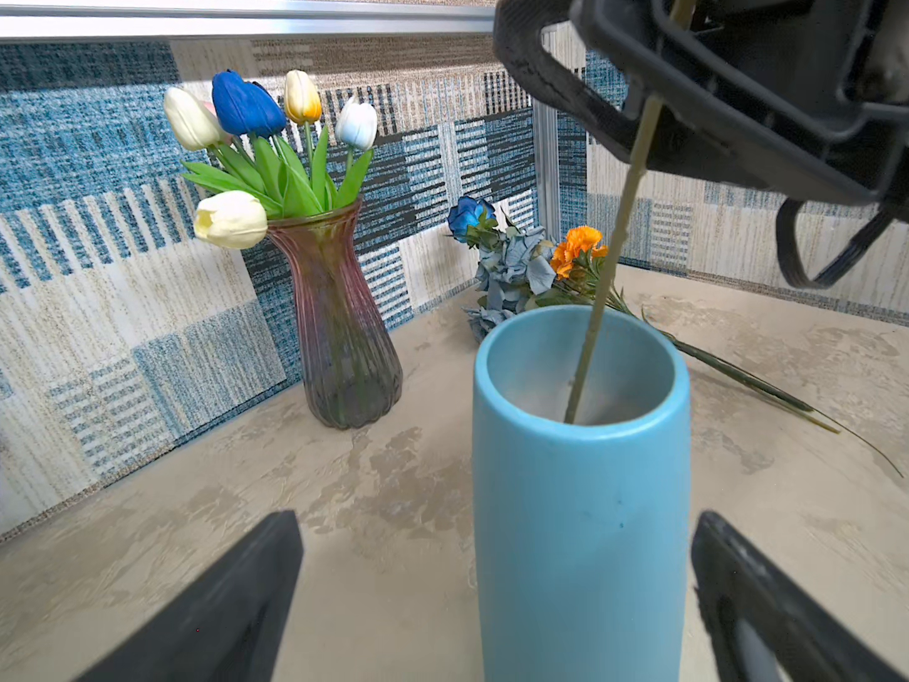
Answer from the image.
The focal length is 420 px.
Question: From the jaws, how far left or right is the plain blue cylinder vase? I need it in inches. Use a full sentence.
Answer: The left/right displacement of the plain blue cylinder vase relative to the tool tip is 1.0in to the right.

Question: Along the gripper's forward direction, how far do the fingertips have left to the plain blue cylinder vase? I need it in inches. Use a full sentence.
Answer: In the gripper's forward direction, the gap from the tips to the plain blue cylinder vase measures 0.8in.

